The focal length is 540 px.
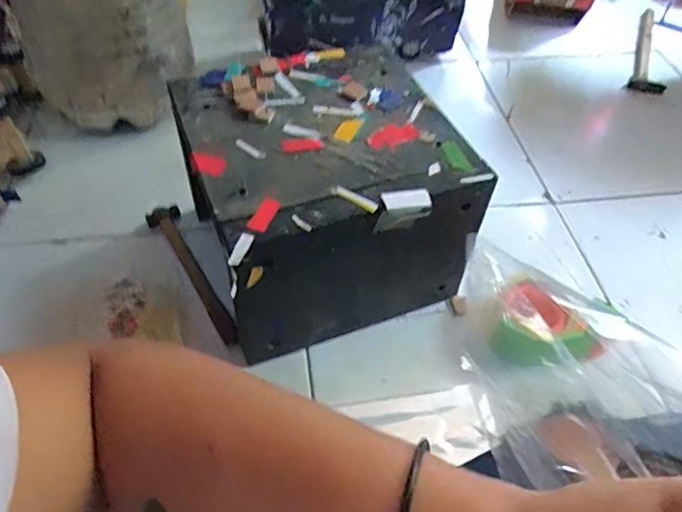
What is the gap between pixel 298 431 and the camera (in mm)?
225

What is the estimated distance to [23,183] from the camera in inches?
29.98

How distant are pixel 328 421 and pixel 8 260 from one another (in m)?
0.65

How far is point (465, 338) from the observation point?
2.151ft

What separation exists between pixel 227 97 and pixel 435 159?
0.24 m

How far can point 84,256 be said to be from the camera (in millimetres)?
728

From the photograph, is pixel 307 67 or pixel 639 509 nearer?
pixel 639 509

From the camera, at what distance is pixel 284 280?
0.53 metres

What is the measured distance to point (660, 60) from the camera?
1.09 meters

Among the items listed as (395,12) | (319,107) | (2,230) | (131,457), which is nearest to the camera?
(131,457)

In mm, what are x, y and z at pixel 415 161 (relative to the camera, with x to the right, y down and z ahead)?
(77, -98, 554)

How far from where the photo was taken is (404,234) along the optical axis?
54.9cm

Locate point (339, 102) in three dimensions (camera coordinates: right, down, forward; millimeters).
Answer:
(-1, -175, 614)

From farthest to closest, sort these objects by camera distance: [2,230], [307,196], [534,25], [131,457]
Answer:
[534,25] → [2,230] → [307,196] → [131,457]

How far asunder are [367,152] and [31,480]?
42.0 cm

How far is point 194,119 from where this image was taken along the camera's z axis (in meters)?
0.58

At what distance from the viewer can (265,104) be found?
601mm

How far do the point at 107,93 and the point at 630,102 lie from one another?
3.022ft

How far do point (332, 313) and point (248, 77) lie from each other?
0.943 feet

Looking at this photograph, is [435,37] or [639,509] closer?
[639,509]

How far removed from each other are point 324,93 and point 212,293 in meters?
0.35

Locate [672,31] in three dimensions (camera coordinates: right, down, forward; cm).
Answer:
(72.8, -49.2, 117.9)

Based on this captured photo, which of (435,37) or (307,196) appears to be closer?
(307,196)
